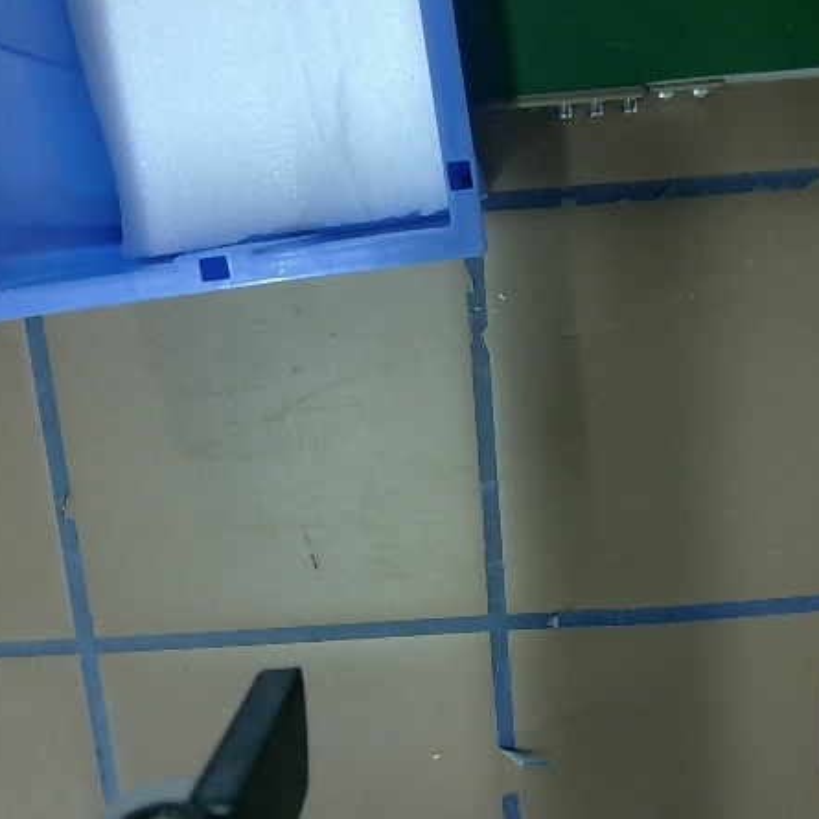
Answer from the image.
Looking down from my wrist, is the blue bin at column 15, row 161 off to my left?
yes
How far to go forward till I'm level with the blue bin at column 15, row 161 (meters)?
0.207 m
